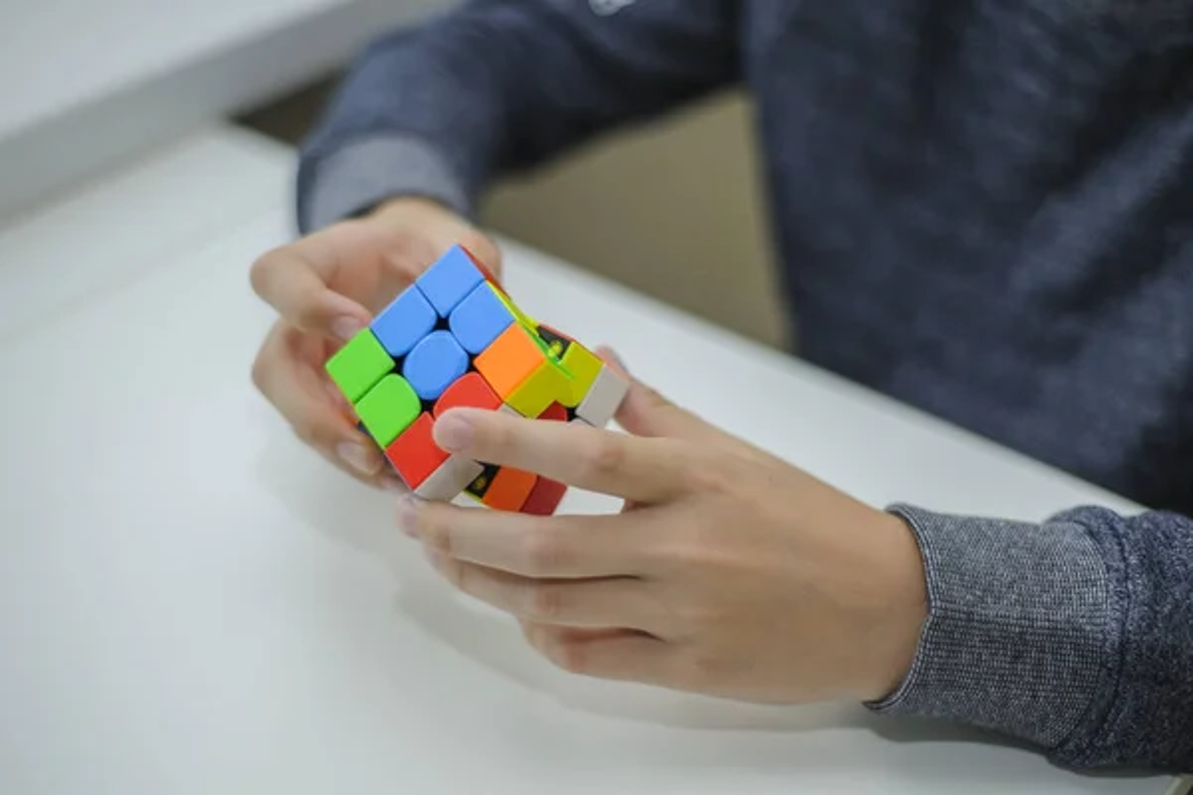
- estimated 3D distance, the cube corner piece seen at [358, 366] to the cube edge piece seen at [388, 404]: 18 millimeters.
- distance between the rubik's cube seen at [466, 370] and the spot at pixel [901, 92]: 286 millimeters.
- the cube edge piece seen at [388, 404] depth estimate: 576 millimeters.
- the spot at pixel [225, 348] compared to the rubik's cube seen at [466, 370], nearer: The rubik's cube seen at [466, 370].
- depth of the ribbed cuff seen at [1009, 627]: 584 millimeters.
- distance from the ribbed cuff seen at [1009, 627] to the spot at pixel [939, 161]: 257 millimeters.
